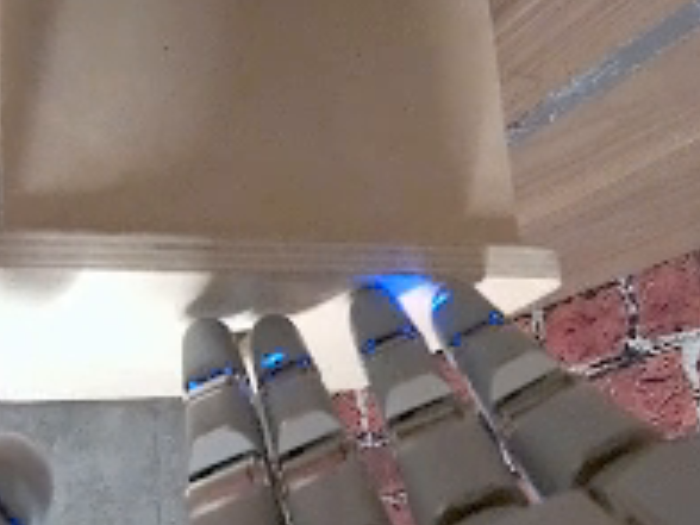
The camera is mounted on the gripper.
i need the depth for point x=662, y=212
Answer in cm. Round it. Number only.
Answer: 52
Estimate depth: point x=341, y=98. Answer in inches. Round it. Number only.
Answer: 8
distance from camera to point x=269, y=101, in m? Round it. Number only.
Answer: 0.20
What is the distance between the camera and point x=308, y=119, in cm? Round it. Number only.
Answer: 20
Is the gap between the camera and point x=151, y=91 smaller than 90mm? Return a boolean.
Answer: False
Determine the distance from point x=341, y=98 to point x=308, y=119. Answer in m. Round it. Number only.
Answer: 0.01
